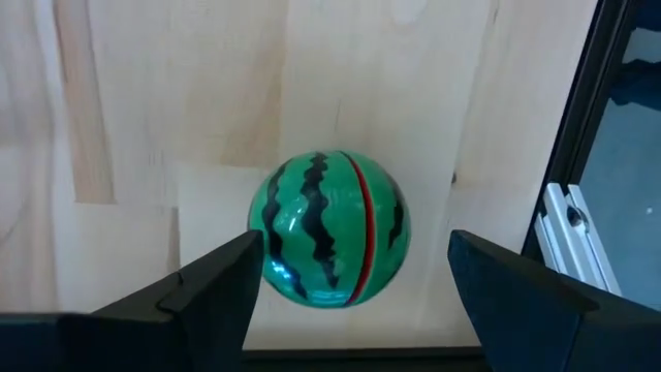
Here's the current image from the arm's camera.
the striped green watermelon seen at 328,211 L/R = left
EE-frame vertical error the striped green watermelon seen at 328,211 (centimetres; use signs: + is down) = -1
